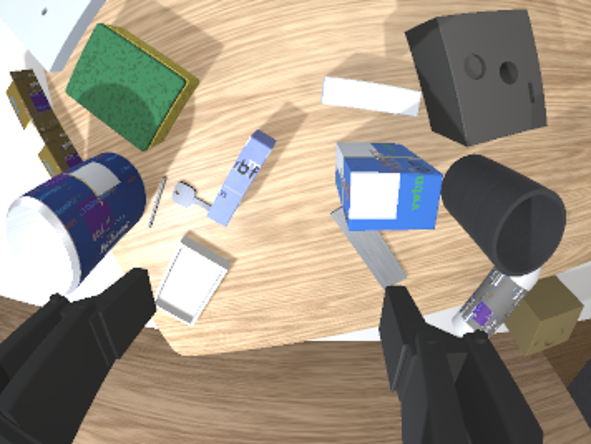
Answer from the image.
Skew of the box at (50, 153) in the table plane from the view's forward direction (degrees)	34 degrees
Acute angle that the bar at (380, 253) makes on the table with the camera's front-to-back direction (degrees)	39 degrees
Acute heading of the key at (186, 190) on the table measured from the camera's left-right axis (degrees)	31 degrees
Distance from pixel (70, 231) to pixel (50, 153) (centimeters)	11.2 centimeters
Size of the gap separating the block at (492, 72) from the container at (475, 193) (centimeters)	2.7 centimeters
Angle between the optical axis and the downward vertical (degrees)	25 degrees
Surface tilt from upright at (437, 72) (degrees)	0 degrees
